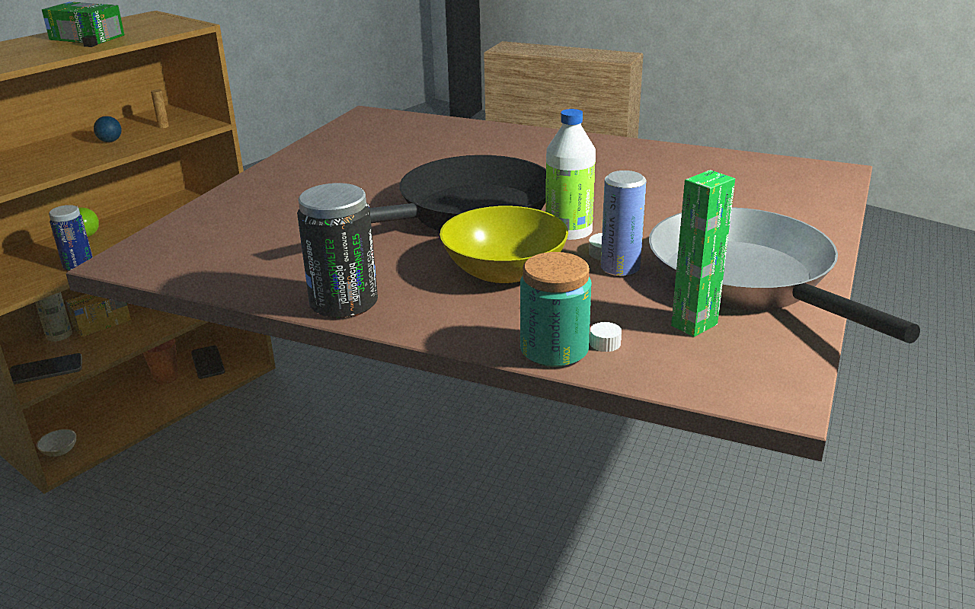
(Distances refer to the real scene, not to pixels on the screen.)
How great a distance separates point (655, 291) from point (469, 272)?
0.796 ft

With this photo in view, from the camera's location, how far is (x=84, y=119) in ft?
6.842

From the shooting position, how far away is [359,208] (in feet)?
3.558

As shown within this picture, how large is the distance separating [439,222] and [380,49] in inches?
118.63

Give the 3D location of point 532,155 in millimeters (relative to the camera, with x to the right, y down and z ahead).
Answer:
(81, -265, 1623)

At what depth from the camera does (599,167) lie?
1.568 meters

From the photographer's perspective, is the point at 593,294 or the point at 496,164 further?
the point at 496,164

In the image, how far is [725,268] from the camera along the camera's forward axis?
1.226 meters

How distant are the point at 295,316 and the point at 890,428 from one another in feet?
5.215

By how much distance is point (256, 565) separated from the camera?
1819 millimetres

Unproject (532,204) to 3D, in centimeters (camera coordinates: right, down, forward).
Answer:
(6.6, -14.5, 132.3)

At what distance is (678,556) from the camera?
181.9cm

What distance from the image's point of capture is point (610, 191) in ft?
3.820

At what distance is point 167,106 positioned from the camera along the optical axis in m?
2.226

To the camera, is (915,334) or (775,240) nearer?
(915,334)

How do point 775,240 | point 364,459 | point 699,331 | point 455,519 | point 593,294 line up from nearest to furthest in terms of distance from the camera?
point 699,331 → point 593,294 → point 775,240 → point 455,519 → point 364,459

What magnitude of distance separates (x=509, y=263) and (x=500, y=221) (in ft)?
0.524
